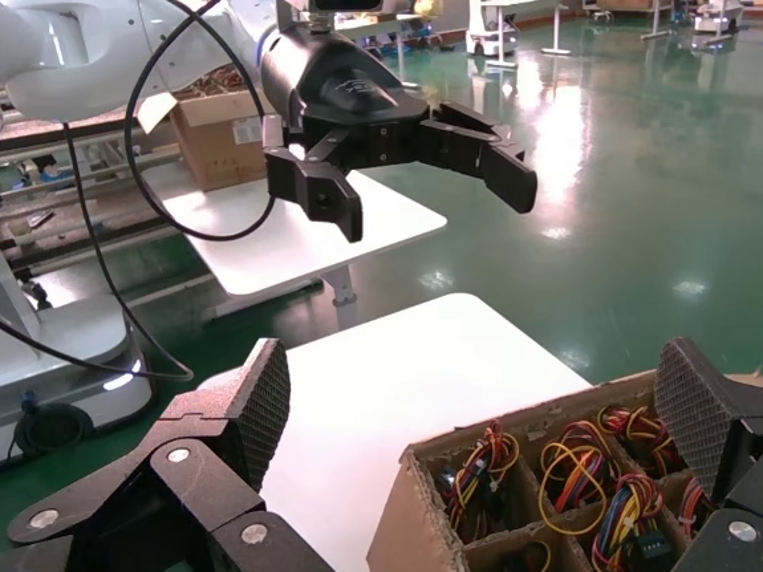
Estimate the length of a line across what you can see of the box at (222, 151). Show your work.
Physical size ≈ 26.6 cm
Endpoints: (209, 96), (231, 185)
Apparent size = sqrt((231 - 209)^2 + (185 - 96)^2) = 92 px
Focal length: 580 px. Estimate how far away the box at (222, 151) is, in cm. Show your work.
Distance = focal length * physical size / apparent size = 580 * 26.6 / 92 = 167.7 cm
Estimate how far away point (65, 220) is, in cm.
220.7
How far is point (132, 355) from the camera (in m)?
1.781
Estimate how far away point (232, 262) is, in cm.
138.9
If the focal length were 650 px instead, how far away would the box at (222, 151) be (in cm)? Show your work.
Distance = focal length * physical size / apparent size = 650 * 26.6 / 92 = 187.9 cm
